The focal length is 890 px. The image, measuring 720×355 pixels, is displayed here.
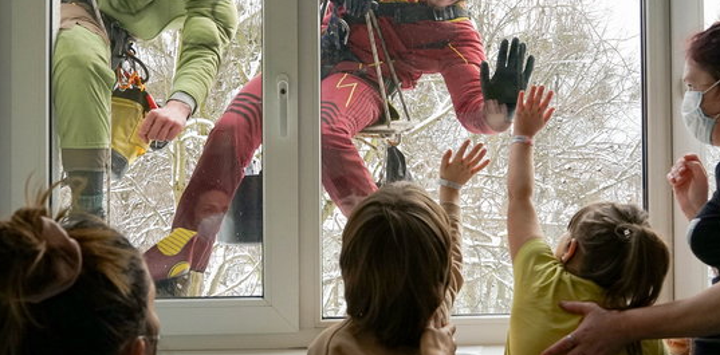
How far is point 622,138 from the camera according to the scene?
242 centimetres

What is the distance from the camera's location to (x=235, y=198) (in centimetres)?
230

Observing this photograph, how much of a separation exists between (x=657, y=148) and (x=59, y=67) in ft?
5.16

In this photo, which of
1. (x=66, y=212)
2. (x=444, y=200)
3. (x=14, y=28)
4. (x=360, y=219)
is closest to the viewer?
(x=66, y=212)

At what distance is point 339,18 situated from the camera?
2.31 m

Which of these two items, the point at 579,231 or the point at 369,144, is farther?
the point at 369,144

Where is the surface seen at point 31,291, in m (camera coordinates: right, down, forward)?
(-0.35, 0.12, 0.93)

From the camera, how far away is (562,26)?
238 centimetres

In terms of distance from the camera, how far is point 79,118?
2238 millimetres

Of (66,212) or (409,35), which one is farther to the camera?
(409,35)

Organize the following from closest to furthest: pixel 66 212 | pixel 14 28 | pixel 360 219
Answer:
pixel 66 212 → pixel 360 219 → pixel 14 28

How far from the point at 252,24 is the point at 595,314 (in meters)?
1.21

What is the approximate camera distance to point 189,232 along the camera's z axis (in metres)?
2.29

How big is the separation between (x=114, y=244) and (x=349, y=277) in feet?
1.30

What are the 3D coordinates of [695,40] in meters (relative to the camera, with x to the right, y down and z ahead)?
(0.58, -0.24, 1.57)

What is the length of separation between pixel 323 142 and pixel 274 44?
28 centimetres

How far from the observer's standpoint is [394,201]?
132 centimetres

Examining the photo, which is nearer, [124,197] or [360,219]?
[360,219]

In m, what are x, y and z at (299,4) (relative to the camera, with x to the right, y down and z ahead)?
(-0.16, -0.44, 2.27)

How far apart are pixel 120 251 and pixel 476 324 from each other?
147 cm

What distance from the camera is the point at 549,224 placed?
240 cm

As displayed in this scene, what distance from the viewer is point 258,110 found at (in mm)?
2280

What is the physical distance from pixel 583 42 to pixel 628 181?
1.29 feet
